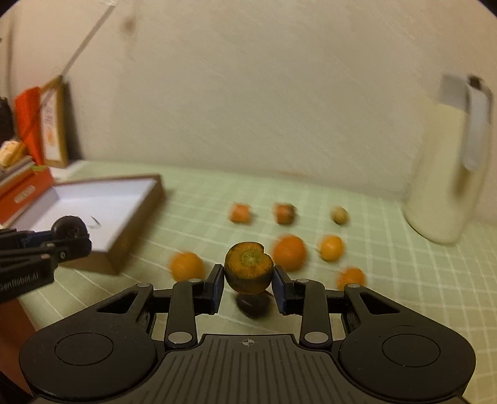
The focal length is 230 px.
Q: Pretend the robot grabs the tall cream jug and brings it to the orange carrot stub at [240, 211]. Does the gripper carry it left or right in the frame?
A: Left
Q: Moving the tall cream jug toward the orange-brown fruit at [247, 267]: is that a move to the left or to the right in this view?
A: Left
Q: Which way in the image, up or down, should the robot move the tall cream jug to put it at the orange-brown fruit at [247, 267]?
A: Down
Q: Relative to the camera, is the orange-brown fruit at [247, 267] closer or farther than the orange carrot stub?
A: Closer
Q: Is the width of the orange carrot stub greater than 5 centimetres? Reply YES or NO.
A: NO
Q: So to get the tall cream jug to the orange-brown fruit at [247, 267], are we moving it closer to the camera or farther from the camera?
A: Closer
